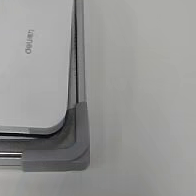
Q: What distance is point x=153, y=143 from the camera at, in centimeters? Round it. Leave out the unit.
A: 36
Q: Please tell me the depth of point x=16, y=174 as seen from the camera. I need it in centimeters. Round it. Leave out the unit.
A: 34
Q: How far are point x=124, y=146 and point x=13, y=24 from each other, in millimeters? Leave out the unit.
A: 131
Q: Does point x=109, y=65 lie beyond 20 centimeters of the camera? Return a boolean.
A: True
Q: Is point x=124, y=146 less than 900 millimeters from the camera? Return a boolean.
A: True
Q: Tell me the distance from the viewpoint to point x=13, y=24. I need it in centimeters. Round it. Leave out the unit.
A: 39
